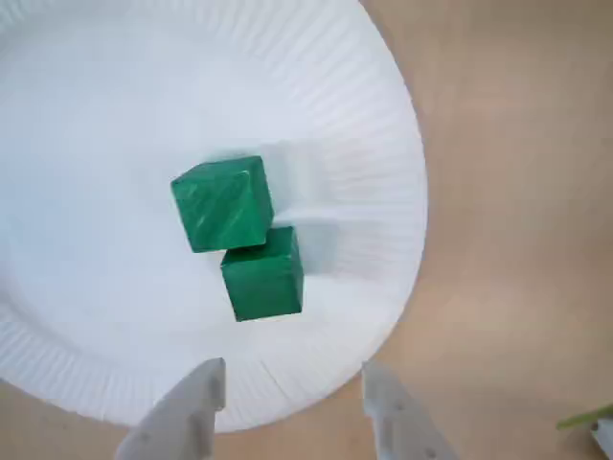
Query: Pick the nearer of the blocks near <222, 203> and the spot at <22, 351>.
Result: the blocks near <222, 203>
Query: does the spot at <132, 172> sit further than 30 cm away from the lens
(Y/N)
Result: N
